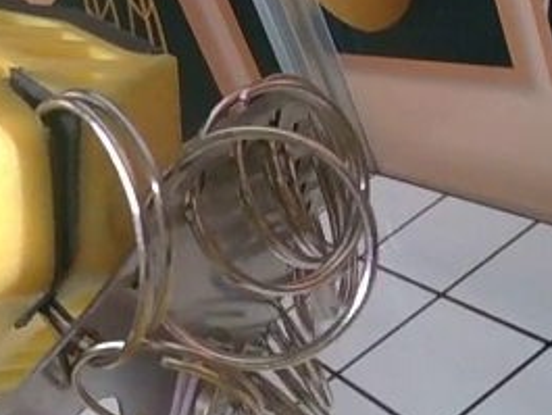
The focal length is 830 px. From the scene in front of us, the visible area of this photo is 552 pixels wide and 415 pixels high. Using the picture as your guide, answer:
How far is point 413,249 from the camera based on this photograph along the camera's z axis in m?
0.686

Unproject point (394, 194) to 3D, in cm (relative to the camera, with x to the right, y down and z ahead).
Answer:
(10.5, -1.0, 77.4)

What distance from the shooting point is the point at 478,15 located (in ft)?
2.060

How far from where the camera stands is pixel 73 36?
0.106 metres

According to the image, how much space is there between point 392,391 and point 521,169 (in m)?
0.227

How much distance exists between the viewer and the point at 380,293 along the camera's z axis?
25.67 inches

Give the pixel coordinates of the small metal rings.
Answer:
(273, 226)

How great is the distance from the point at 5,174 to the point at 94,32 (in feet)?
0.169

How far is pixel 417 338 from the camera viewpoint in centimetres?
59.1

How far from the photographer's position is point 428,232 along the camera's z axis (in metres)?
0.699

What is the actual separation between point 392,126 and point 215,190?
2.357ft

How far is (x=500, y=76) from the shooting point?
2.110 ft

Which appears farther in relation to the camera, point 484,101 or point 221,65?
point 221,65

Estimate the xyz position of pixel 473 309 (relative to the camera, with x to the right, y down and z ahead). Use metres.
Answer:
(0.136, 0.072, 0.595)

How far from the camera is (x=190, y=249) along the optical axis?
0.091 meters

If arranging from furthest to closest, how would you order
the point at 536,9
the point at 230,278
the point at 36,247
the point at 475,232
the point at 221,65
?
the point at 221,65 > the point at 475,232 > the point at 536,9 > the point at 230,278 > the point at 36,247

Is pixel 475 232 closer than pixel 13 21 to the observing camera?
No
